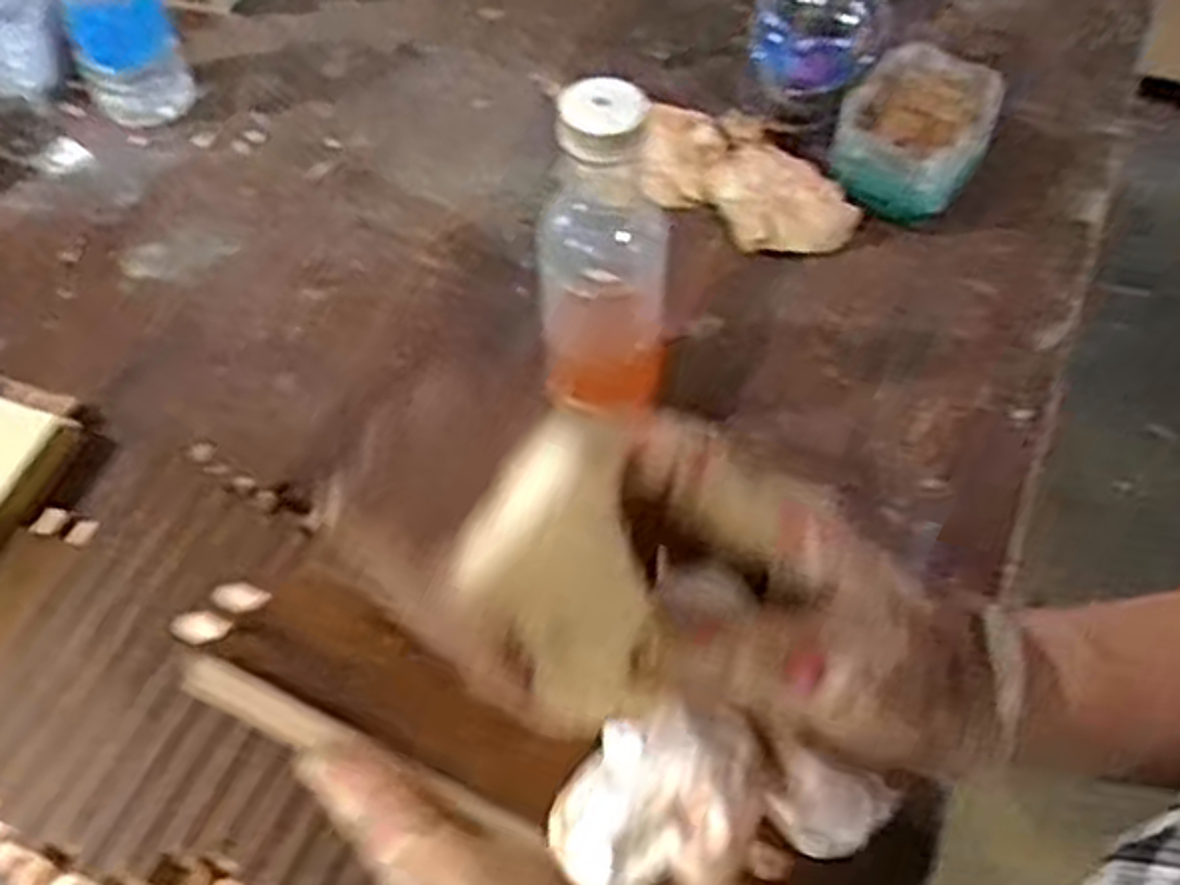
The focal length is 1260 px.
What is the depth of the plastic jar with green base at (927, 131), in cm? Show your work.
Opposite edges: (945, 51), (881, 217)
Actual span ≈ 11.3 cm
Apparent span = √((945 - 881)² + (217 - 51)²) = 178 px
Distance from the camera = focal length × actual span / apparent span = 1260 × 11.3 / 178 = 80.0 cm
